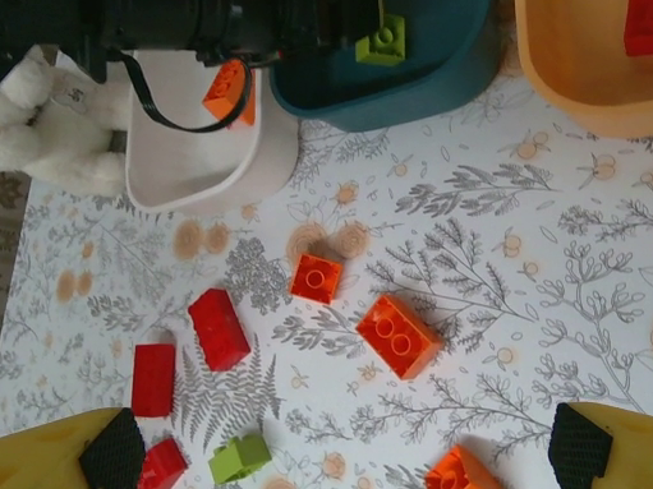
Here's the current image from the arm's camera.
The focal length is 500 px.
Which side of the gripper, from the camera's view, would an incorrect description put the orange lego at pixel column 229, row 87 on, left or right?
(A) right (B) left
A
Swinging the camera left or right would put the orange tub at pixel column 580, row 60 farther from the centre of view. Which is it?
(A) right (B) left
B
